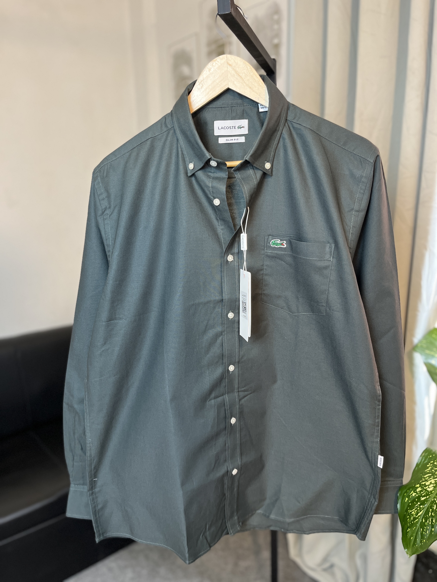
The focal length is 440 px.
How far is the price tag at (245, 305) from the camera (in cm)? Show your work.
Edge pixels: (245, 270), (245, 339)
Real size ~ 11.6 cm
Size in pixels = 339 - 270 = 69 px
Depth = focal length * real size / size in pixels = 440 * 11.6 / 69 = 74.0 cm
